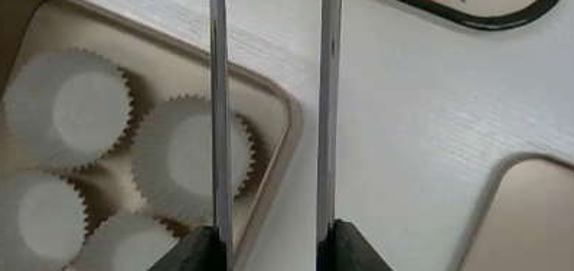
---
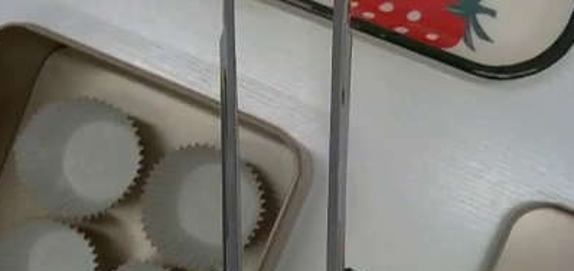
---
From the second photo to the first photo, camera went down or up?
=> down
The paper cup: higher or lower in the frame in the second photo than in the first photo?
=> lower
